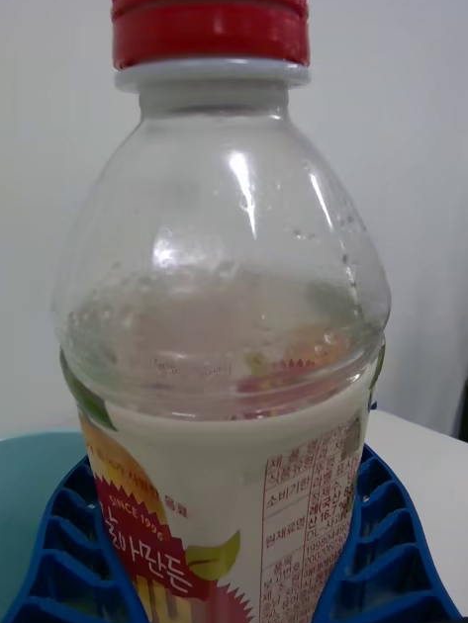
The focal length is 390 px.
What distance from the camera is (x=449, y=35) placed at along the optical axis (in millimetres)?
724

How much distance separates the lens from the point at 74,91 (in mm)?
342

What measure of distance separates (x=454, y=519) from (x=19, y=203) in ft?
2.047

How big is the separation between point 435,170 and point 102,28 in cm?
71.6

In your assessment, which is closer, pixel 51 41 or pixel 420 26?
pixel 51 41

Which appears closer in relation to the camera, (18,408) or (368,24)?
(18,408)

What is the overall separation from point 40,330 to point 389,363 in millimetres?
730

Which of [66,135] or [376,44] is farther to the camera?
[376,44]

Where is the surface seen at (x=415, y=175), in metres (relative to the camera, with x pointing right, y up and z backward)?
(0.356, 0.267, -0.762)

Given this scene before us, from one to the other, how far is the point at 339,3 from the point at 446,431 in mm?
1200

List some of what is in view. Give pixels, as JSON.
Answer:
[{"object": "bottle", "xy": [227, 292]}]

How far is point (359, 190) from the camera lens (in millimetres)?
650

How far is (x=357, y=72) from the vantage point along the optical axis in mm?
579

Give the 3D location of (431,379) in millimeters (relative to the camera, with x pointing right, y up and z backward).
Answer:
(538, -185, -1051)

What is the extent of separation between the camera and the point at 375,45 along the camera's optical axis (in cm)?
59.1

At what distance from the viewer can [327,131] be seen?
567mm

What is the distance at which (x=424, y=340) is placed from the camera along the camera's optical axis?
0.967 m

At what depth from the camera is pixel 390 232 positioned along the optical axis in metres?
0.744
